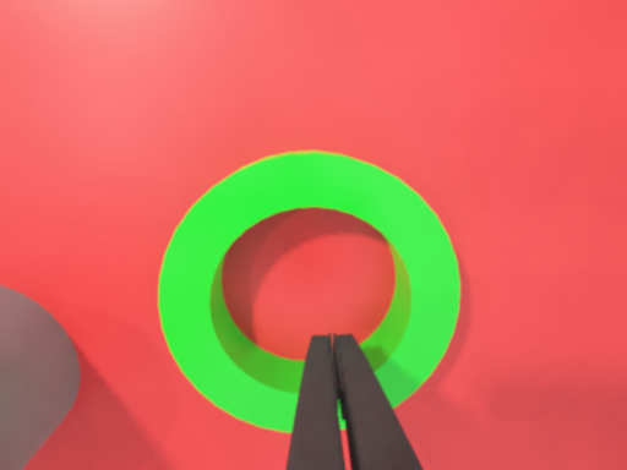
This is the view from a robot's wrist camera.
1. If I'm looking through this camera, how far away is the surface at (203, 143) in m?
approx. 0.153 m
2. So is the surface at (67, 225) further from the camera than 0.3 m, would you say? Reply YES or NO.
NO
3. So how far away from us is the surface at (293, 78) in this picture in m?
approx. 0.149 m
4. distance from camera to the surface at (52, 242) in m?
approx. 0.160 m
